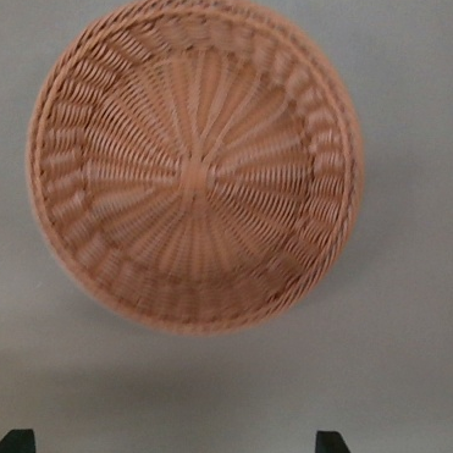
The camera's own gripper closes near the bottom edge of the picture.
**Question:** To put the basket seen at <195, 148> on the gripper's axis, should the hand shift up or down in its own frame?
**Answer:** Go up.

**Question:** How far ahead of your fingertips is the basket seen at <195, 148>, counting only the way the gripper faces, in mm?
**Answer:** 301 millimeters or so.

